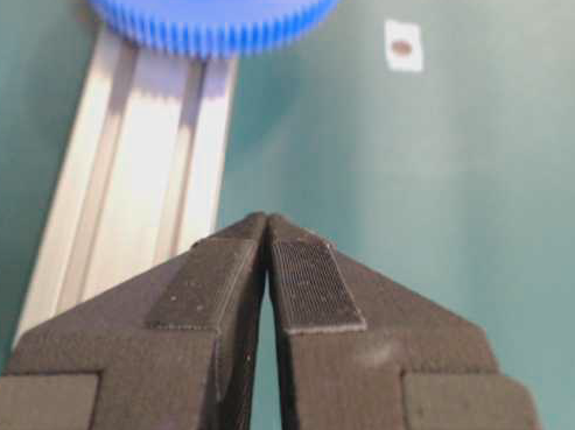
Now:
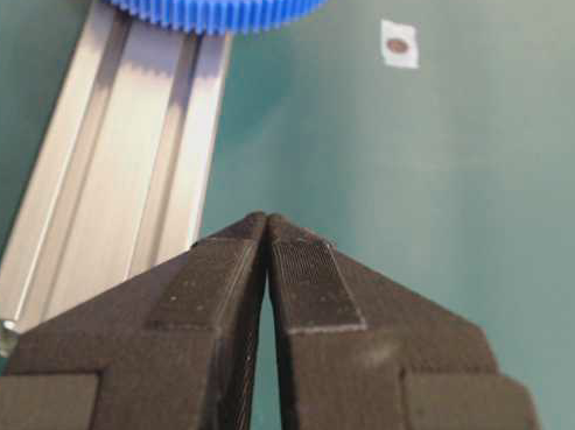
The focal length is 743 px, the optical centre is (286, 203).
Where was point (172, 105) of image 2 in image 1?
[181, 126]
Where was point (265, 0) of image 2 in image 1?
[266, 23]
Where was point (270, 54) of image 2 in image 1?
[276, 64]
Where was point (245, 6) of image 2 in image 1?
[247, 30]
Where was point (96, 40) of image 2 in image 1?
[105, 68]
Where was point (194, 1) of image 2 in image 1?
[197, 29]
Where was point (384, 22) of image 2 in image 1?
[388, 23]
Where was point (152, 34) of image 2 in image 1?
[159, 59]
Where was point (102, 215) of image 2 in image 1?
[119, 236]
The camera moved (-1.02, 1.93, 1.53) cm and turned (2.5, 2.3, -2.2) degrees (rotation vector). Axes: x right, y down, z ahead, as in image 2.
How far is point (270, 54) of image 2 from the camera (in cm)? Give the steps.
In image 1: (276, 64)
Lens distortion: small
Without the rotation = (276, 64) rotated by (-2.5, -2.3, 2.2) degrees = (251, 96)
Disparity in y = 96 - 54 = 42 px
Pixels from centre = 96 - 203 = -107 px
Depth = (focal length * move down - pixels from centre * move ahead) / disparity = (743 * 1.93 - (-107) * 1.53) / 42 = (1433.99 - (-163.71)) / 42 = 1597.7 / 42 = 38.0 cm
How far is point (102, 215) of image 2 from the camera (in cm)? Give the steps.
In image 1: (119, 236)
Lens distortion: small
Without the rotation = (119, 236) rotated by (-2.5, -2.3, 2.2) degrees = (85, 262)
Disparity in y = 262 - 215 = 47 px
Pixels from centre = 262 - 203 = 59 px
Depth = (focal length * move down - pixels from centre * move ahead) / disparity = (743 * 1.93 - 59 * 1.53) / 47 = (1433.99 - 90.27) / 47 = 1343.72 / 47 = 28.6 cm
